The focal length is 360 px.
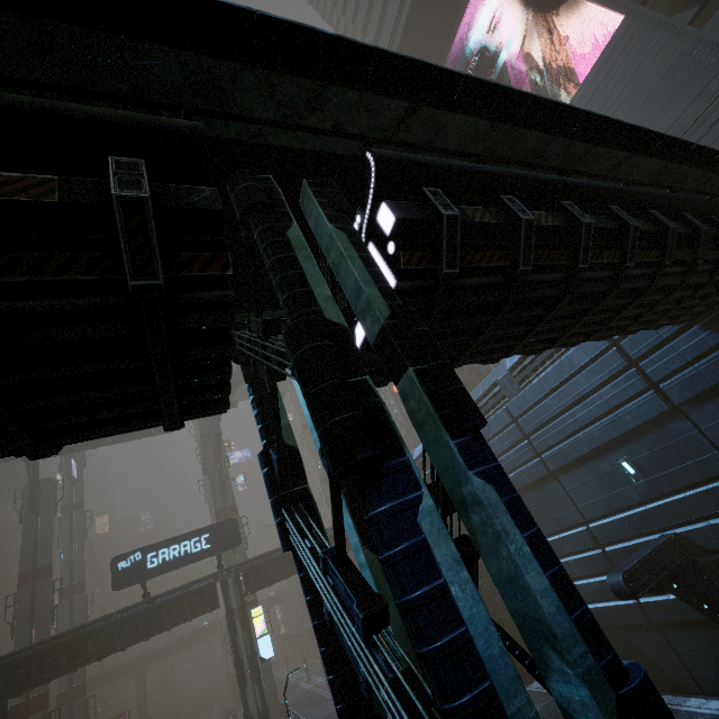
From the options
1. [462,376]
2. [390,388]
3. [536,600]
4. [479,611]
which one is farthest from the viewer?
[390,388]

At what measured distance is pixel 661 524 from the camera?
12.8 metres

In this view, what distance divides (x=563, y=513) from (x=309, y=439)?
44492 mm

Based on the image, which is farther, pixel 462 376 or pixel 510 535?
pixel 462 376

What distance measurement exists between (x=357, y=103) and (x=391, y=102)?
0.43 m

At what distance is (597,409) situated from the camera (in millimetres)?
14148

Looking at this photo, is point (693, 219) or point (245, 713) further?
point (245, 713)

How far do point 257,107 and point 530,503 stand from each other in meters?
19.6

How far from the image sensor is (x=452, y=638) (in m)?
1.98

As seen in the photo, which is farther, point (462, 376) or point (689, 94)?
point (462, 376)

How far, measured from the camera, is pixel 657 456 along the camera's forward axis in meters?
12.7

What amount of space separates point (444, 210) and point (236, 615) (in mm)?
39920

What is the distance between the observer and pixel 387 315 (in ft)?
11.3

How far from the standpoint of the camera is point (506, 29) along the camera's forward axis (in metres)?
43.9

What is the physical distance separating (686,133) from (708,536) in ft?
65.8

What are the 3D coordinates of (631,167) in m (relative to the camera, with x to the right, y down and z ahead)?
(5.35, -3.76, 7.06)

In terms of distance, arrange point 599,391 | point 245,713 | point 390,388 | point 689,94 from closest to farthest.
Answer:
point 599,391
point 689,94
point 245,713
point 390,388

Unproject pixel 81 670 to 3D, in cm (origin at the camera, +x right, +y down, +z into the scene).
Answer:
(-2722, 3040, 3519)

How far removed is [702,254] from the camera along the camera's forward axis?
287 inches

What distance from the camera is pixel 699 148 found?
7.39m

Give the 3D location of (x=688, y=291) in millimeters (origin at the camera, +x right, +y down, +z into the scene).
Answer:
(7598, -1572, 8312)

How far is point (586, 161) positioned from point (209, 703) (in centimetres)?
11480

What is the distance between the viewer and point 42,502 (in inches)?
1328
